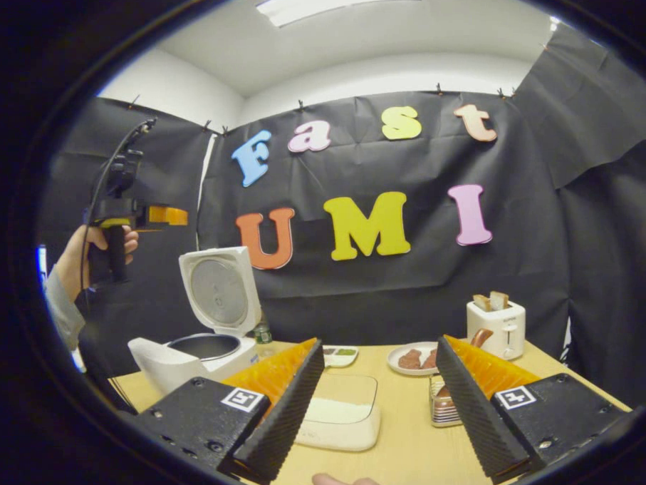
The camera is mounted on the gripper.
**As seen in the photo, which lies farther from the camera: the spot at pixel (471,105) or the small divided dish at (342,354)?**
The spot at pixel (471,105) is further.

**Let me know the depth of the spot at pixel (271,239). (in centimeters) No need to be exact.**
Somewhere near 109 cm.

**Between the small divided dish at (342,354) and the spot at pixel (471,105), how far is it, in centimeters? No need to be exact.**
Just about 150 cm.

